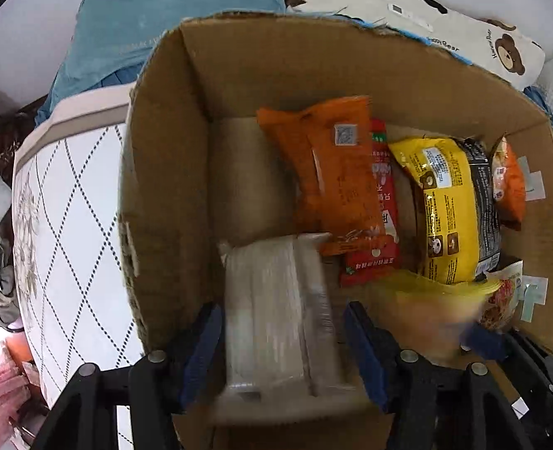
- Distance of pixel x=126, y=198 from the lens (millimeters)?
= 76
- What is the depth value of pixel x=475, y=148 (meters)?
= 0.169
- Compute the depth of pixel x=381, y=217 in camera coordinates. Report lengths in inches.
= 6.6
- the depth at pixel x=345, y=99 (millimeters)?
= 152
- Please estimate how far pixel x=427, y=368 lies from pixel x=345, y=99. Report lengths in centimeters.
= 15.8
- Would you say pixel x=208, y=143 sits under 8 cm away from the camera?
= nope
